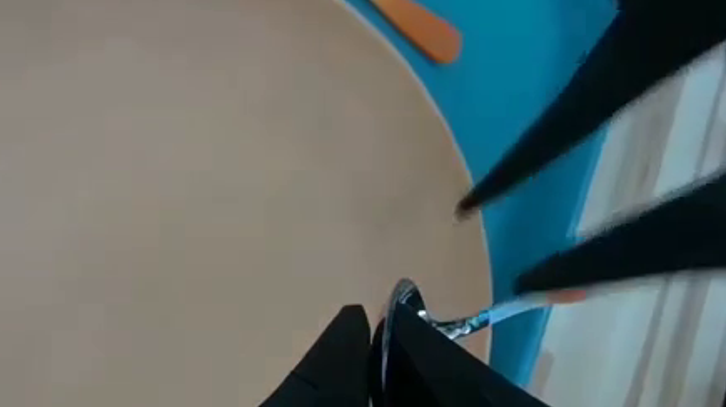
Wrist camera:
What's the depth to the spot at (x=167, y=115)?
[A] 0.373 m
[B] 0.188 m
[B]
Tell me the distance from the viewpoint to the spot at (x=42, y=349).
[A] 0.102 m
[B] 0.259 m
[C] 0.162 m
[C]
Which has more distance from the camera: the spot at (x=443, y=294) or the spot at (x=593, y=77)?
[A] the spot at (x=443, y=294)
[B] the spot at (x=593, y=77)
[A]
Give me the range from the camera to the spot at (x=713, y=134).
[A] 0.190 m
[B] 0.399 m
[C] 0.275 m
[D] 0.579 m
[B]
